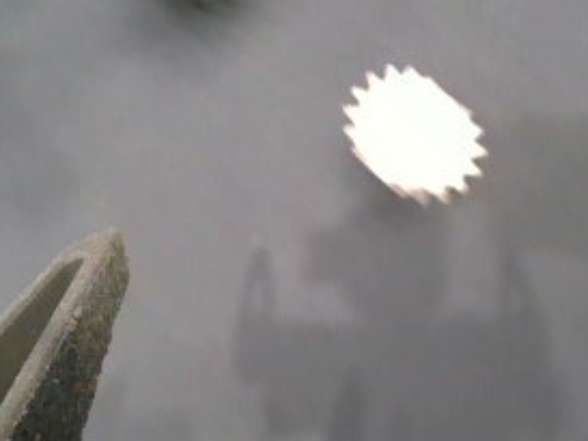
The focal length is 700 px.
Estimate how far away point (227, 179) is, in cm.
30.5
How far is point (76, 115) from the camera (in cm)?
30.9
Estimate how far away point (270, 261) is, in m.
0.307
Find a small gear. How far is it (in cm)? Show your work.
Location: (414, 132)
Endpoints: (357, 89), (464, 178)
Size in the image = √((464 − 357)² + (178 − 89)²) = 139 px
Actual size ≈ 5.8 cm
Depth = focal length × actual size ÷ size in the image = 700 × 5.8 ÷ 139 = 29.2 cm
